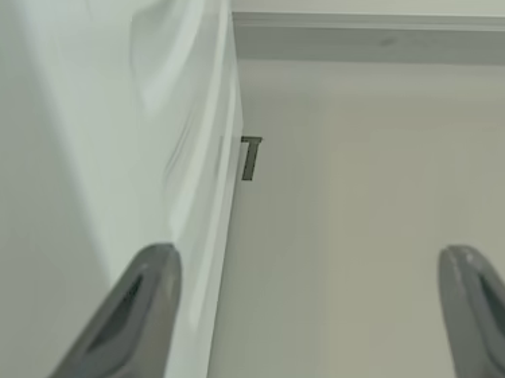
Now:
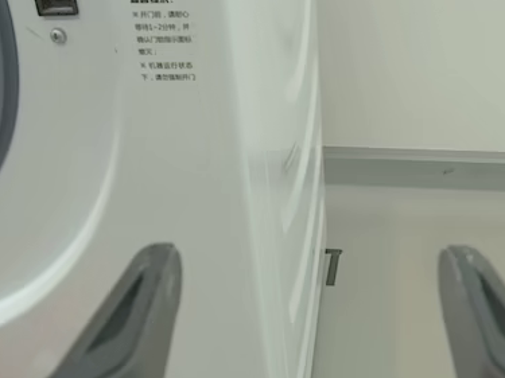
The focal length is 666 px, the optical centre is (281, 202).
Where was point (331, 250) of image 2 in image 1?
[248, 138]
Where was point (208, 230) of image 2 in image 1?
out of view
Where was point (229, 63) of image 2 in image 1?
out of view
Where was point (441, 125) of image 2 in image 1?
out of view
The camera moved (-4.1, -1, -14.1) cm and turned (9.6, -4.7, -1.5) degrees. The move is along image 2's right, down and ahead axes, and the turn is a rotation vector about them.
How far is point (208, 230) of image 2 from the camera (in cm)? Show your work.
In image 1: out of view, so can't triangulate
Depth by eye ≈ 37.6 cm
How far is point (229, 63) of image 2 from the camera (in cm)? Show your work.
In image 1: out of view, so can't triangulate
Depth by eye ≈ 32.2 cm
